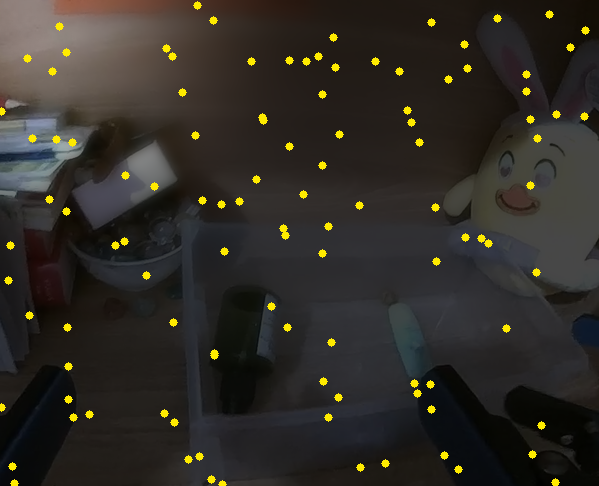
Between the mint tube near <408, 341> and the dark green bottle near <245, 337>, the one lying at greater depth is the mint tube.
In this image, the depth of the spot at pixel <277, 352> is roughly 12.6 in.
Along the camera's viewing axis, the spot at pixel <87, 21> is 11.1 in out.
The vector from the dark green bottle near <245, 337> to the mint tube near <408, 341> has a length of 5.2 in.
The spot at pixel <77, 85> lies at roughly 12.1 in from the camera.
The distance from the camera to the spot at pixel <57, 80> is 11.8 in.
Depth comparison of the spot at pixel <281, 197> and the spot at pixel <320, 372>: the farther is the spot at pixel <281, 197>.
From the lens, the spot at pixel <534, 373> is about 9.1 in away.
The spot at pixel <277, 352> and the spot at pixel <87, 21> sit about 11.6 in from each other.
